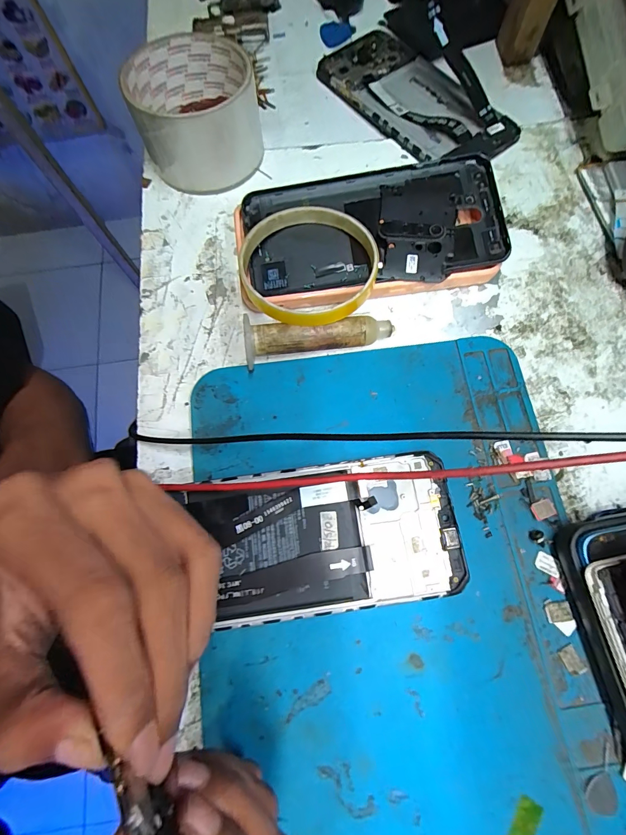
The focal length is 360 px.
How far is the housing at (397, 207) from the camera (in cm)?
22.7
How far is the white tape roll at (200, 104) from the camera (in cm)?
24.6
